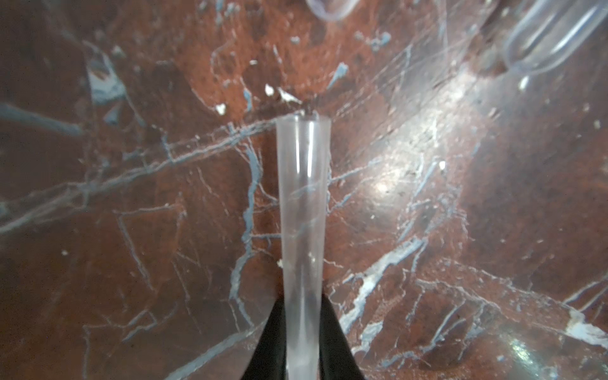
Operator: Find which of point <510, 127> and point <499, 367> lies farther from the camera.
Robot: Point <499, 367>.
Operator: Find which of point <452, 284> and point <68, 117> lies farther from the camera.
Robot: Point <452, 284>.
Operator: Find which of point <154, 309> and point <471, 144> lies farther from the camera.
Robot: Point <154, 309>.
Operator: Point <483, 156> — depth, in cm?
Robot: 7.3 centimeters.
